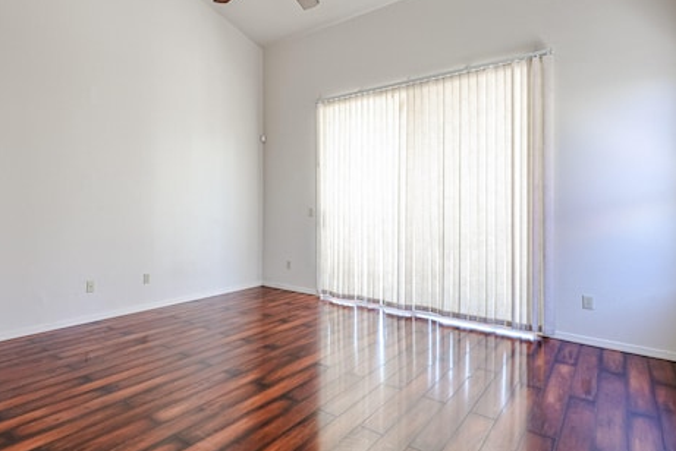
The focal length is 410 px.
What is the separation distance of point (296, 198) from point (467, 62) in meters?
2.56

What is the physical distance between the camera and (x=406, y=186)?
4.39m

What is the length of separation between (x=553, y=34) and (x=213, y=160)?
12.4 ft

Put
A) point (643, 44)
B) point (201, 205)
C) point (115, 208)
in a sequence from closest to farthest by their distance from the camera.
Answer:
1. point (643, 44)
2. point (115, 208)
3. point (201, 205)

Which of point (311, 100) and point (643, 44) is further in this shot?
point (311, 100)

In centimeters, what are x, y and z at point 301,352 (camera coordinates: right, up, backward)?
(-30, -98, -322)

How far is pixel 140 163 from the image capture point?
4.26 meters

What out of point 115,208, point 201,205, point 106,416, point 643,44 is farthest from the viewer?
point 201,205

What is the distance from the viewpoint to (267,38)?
18.0ft

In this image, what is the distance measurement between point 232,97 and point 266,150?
2.82 ft

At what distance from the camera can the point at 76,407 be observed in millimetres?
2200

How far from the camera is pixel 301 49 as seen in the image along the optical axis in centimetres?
530

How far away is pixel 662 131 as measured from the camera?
129 inches

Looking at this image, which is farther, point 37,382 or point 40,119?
point 40,119

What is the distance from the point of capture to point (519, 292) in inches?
150

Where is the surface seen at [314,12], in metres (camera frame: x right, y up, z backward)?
(-0.30, 2.52, -4.76)

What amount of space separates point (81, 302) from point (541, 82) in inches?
183

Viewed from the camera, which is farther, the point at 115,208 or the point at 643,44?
the point at 115,208

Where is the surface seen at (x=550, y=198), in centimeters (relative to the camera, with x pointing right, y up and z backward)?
(174, 23, -365)

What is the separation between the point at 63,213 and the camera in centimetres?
363

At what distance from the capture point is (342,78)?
4.94 m

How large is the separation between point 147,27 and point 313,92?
2070 millimetres

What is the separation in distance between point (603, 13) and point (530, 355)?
8.92 ft
